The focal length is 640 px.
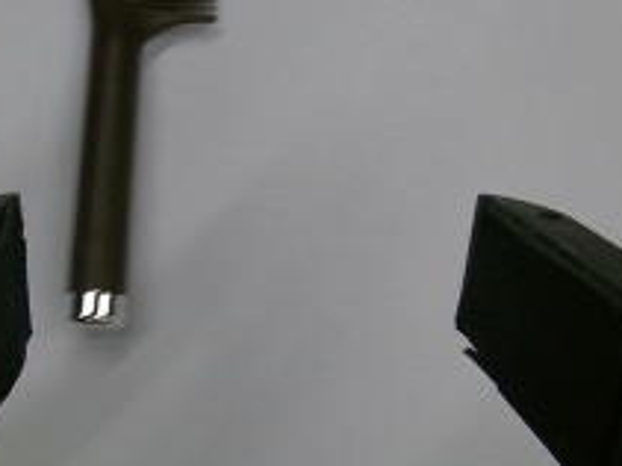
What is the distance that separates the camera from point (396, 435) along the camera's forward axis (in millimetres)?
213

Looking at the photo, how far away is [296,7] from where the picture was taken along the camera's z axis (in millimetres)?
245

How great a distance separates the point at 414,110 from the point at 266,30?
6.2 cm

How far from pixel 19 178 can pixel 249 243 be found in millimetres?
82

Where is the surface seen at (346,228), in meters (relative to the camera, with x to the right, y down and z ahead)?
(0.011, -0.002, 0.227)

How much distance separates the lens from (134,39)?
21.7cm

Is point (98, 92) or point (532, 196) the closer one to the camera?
point (98, 92)

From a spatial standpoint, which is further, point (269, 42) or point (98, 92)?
point (269, 42)

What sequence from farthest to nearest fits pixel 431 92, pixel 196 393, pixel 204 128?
1. pixel 431 92
2. pixel 204 128
3. pixel 196 393

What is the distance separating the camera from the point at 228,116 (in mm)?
229

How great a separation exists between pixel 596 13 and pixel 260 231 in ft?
0.53

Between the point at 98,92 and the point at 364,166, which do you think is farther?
the point at 364,166

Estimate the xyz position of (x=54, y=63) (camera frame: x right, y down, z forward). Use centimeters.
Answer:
(-9.3, -6.2, 22.0)

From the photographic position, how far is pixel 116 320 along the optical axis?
0.19 metres

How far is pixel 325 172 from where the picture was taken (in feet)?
0.76

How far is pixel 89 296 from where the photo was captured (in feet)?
0.61

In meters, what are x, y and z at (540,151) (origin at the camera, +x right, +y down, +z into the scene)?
(0.082, -0.030, 0.250)

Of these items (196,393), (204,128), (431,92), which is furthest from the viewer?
(431,92)

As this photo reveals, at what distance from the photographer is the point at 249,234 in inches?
8.63

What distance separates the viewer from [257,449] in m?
0.20

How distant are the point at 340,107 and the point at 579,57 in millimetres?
97

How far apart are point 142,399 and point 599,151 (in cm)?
18.7

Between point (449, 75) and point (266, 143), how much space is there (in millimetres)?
75
